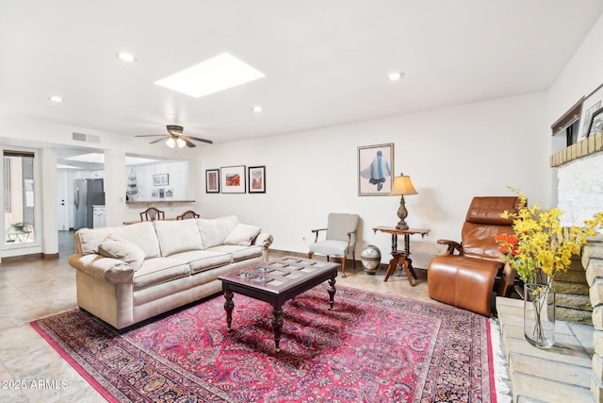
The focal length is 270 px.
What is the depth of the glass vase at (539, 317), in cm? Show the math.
Opposite edges: (539, 285), (539, 348)
Physical size ≈ 34.6 cm
Size in pixels = 348 − 285 = 63 px
Distance from the camera = focal length × physical size ÷ size in pixels = 270 × 34.6 ÷ 63 = 148.3 cm
